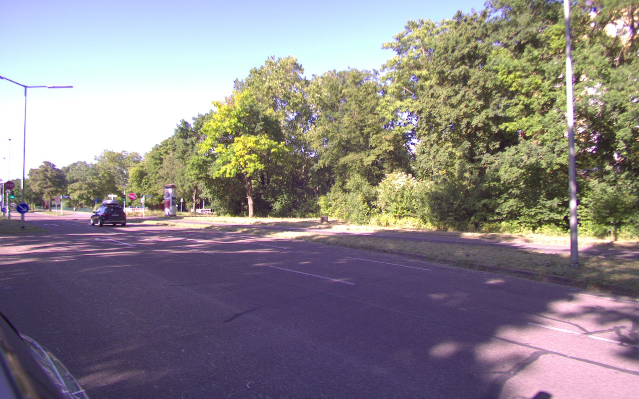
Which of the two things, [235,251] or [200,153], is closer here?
[235,251]

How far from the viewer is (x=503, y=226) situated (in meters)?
16.9

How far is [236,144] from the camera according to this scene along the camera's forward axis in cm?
3294

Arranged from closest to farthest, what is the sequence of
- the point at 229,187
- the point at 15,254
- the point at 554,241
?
the point at 15,254
the point at 554,241
the point at 229,187

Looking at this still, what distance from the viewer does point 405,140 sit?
31489 millimetres

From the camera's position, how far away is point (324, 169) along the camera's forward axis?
38.2m

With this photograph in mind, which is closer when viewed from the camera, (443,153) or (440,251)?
(440,251)

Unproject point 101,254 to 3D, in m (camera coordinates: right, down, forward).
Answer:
(-6.78, 1.73, 10.55)

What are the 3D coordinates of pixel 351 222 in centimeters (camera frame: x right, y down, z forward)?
(282, 178, 2522)

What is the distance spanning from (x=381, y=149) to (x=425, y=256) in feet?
71.5

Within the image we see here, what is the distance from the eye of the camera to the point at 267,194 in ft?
135

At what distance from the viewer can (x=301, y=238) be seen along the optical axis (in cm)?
1657

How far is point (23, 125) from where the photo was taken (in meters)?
19.6

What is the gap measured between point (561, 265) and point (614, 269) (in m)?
0.95

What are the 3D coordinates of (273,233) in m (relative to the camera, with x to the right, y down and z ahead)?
(-2.38, 1.98, 19.06)

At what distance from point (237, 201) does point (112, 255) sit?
27273 mm

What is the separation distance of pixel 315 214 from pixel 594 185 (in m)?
23.4

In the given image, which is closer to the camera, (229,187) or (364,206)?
(364,206)

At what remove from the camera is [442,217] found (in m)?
17.9

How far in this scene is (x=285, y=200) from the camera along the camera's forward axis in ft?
128

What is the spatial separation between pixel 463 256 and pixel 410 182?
15180mm

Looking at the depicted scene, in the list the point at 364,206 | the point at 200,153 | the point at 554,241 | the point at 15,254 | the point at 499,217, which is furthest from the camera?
the point at 200,153

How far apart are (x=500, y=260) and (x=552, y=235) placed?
26.2ft
